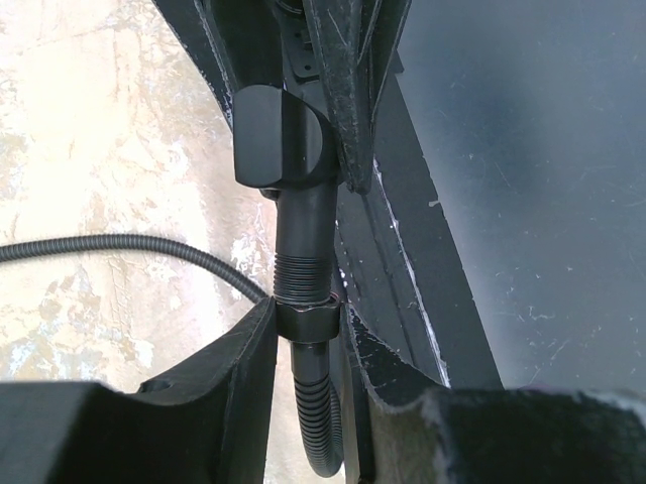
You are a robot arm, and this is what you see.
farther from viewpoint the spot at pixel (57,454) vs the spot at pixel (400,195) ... The spot at pixel (400,195)
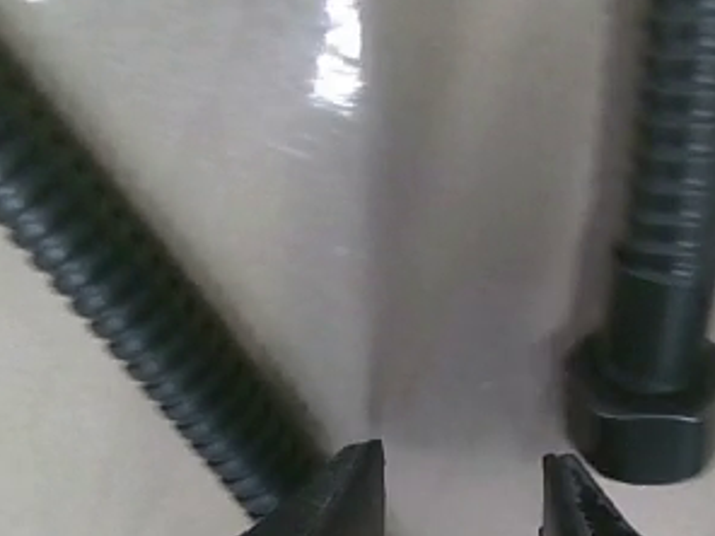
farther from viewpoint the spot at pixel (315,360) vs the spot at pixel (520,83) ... The spot at pixel (315,360)
